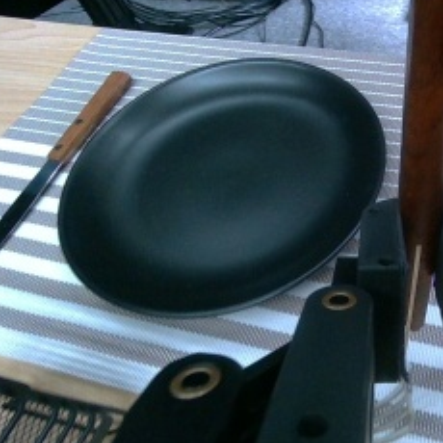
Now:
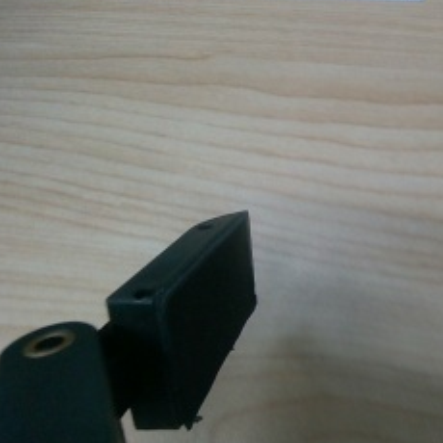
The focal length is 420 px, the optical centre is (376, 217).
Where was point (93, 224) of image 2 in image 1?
out of view
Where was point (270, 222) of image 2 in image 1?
out of view
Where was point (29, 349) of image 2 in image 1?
on the gripper
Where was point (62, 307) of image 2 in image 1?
out of view
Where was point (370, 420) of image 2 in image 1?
out of view
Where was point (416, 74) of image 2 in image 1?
out of view
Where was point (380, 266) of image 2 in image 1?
out of view
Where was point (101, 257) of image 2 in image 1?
out of view
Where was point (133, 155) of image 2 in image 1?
out of view
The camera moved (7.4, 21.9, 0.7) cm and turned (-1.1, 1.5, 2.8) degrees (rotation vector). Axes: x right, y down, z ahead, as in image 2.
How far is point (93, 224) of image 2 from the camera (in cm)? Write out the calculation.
Match in image 1: out of view, so can't triangulate
Estimated depth ≈ 13.3 cm
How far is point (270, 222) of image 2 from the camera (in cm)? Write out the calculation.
Match in image 1: out of view, so can't triangulate
Estimated depth ≈ 12.9 cm
